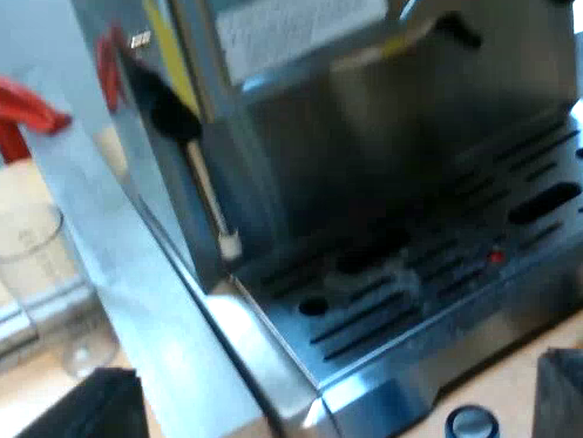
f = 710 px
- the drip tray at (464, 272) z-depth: 0.430 m.
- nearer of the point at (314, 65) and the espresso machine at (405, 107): The point at (314, 65).
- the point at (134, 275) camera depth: 0.495 m.
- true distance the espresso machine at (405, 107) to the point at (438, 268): 0.111 m.
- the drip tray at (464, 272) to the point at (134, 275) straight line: 0.223 m.
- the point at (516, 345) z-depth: 0.450 m.
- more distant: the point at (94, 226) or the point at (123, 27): The point at (94, 226).
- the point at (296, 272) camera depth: 0.457 m.
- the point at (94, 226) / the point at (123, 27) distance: 0.233 m.
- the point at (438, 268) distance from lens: 0.437 m.
